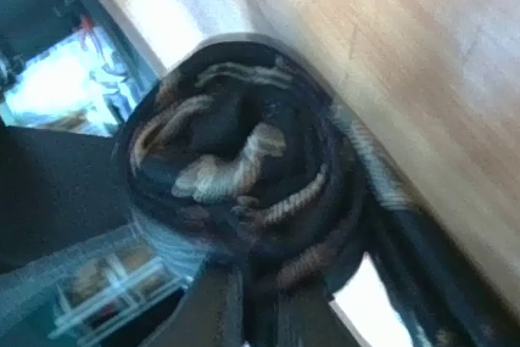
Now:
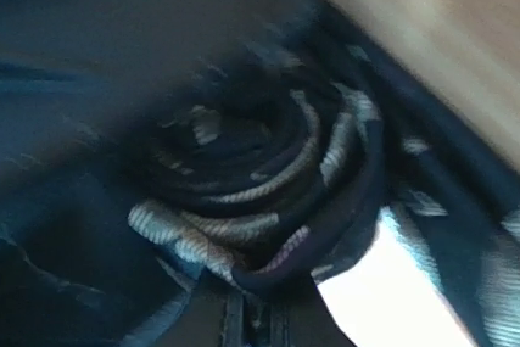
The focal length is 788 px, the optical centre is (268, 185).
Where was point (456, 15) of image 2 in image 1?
[394, 100]
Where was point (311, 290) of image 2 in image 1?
on the gripper
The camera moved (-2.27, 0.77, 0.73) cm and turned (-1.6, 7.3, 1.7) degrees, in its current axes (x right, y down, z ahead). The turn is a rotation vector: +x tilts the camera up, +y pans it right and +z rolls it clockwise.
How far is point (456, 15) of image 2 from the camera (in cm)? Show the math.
Match in image 1: (394, 100)
Lens distortion: small
Without the rotation = (394, 100) rotated by (1.6, -7.3, -1.7) degrees = (290, 77)
Shift in x = 290 - 456 = -166 px
Pixels from centre = 290 - 268 = 22 px
Depth = (focal length * move right - pixels from centre * move ahead) / shift = (788 * (-2.27) - 22 * 0.73) / (-166) = (-1788.76 - 16.06) / (-166) = -1804.82 / (-166) = 10.9 cm
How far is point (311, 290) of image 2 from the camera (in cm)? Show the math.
Match in image 1: it moves with the camera, so can't triangulate
Depth by eye: about 12.4 cm
